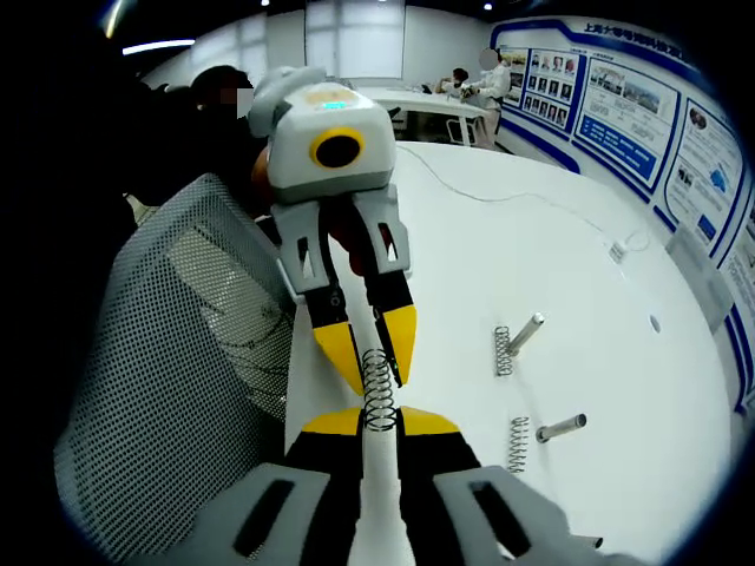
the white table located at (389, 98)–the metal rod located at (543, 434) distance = 87.2 inches.
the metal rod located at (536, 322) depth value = 7.3 inches.
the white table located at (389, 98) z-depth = 62.1 inches.
